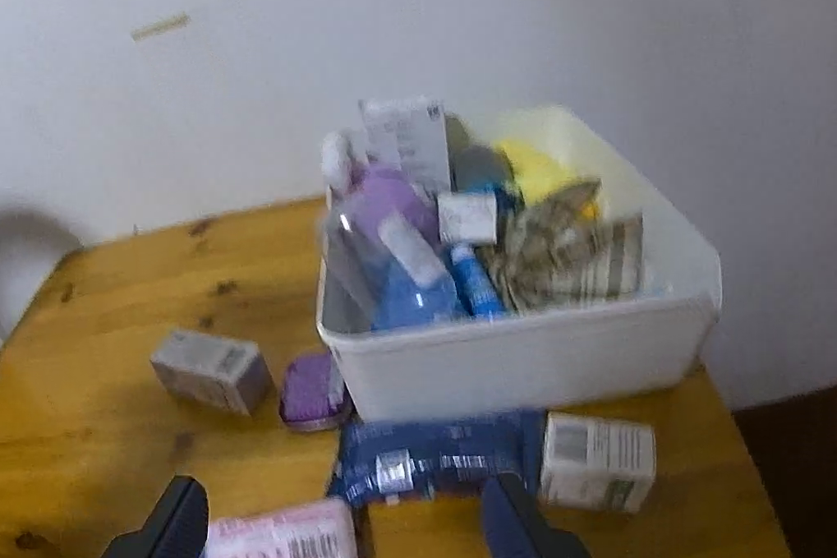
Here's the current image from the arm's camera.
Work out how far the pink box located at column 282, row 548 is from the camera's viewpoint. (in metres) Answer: Roughly 0.249 m
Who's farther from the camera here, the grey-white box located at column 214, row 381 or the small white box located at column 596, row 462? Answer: The grey-white box
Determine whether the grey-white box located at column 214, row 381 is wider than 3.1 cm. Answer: Yes
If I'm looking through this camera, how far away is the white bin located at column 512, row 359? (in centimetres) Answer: Roughly 27.2 cm
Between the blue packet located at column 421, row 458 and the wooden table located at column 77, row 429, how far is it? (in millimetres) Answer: Roughly 287 mm
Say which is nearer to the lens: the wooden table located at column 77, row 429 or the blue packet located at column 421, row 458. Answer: The blue packet
